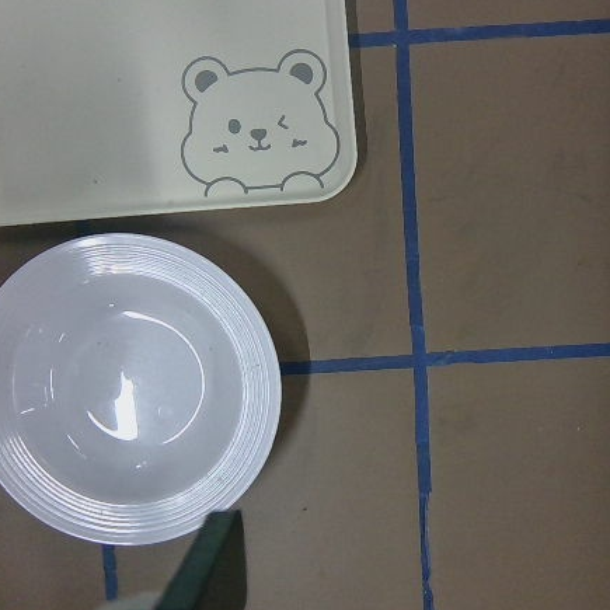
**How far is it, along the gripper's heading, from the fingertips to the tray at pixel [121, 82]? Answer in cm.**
32.9 centimetres ahead.

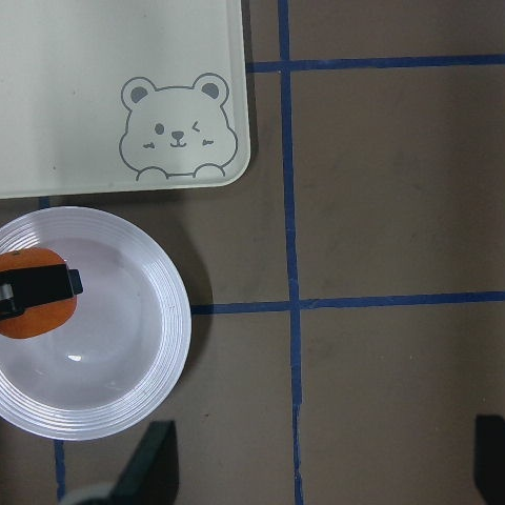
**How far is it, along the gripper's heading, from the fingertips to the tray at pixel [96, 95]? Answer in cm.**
33.2 centimetres ahead.

